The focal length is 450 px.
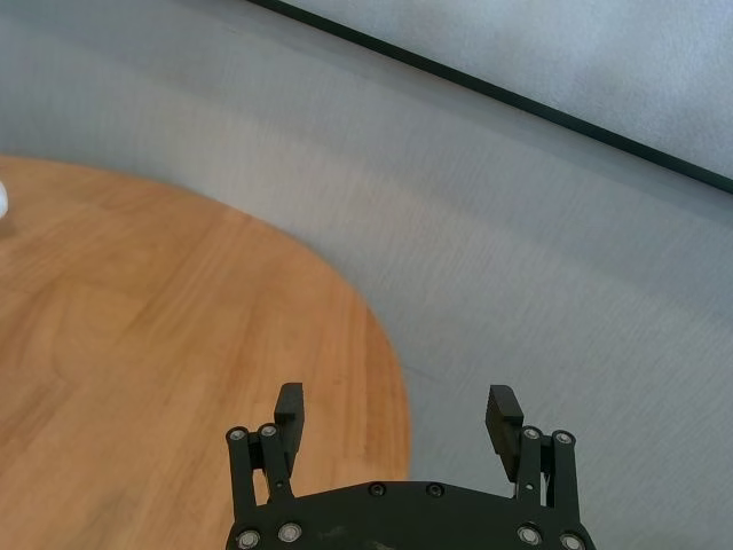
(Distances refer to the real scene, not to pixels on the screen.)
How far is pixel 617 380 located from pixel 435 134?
14.72 inches

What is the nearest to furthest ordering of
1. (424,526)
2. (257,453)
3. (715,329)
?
(424,526), (257,453), (715,329)

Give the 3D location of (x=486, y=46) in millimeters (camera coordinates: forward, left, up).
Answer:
(434, -116, 224)

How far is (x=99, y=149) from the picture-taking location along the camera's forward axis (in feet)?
2.025

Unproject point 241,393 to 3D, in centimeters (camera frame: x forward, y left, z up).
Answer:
(33.3, 9.3, -8.6)

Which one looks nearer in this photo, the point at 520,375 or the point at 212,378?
the point at 212,378

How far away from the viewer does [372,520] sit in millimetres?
103

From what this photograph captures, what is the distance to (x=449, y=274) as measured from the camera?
1.829ft

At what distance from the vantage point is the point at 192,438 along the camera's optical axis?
28.8 cm

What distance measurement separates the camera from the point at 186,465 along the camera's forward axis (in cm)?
27.0

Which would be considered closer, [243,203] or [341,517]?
[341,517]

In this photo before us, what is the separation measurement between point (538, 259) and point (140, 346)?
0.419m

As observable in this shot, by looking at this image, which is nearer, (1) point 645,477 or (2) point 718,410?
(2) point 718,410

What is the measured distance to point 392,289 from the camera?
586mm

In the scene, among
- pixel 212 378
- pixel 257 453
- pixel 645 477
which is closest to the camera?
pixel 257 453

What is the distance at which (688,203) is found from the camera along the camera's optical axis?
45.6cm

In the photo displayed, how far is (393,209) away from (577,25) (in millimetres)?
257

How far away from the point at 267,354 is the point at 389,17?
0.346 metres

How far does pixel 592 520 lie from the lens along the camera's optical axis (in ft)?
2.124

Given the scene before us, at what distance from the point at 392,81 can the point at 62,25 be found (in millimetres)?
427

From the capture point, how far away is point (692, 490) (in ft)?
1.928

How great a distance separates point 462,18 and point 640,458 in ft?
1.899

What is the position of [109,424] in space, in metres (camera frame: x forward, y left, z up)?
(0.276, 0.159, -0.091)
